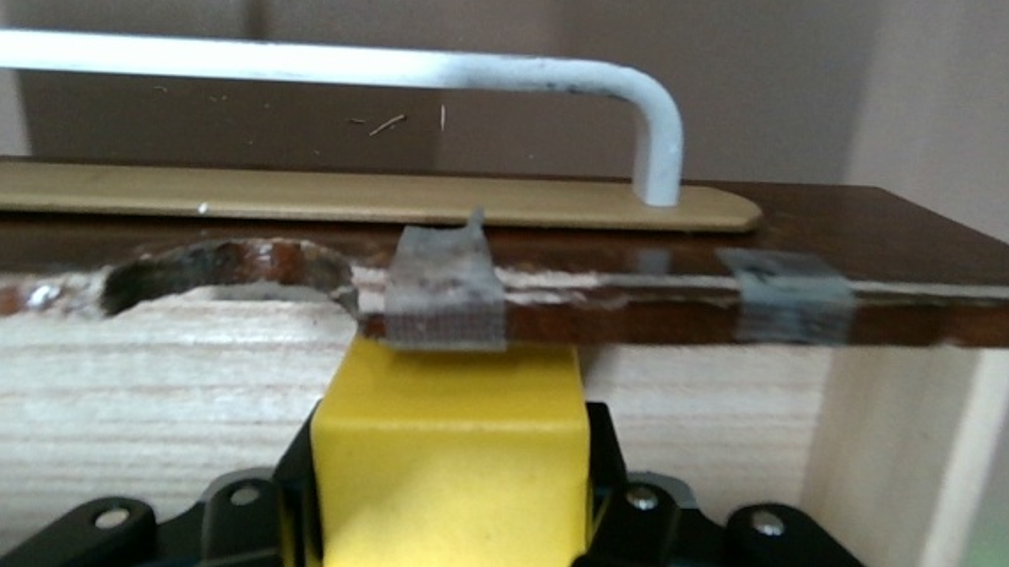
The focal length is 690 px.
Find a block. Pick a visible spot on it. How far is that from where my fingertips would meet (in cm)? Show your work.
Where the fingertips would meet: at (466, 438), depth ≈ 16.4 cm
Block: at (451, 472), depth ≈ 12.3 cm
Forward = object depth - fingertip depth = 12.3 - 16.4 = -4.1 cm
Right of the fingertips ≈ 0.0 cm
Down from the fingertips ≈ -0.9 cm
Total distance = sqrt(forward^2 + right^2 + down^2) = sqrt((-4.1)^2 + 0.0^2 + (-0.9)^2) = 4.2 cm
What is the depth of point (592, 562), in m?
0.093
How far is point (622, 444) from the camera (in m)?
0.221
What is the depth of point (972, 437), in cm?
14.8
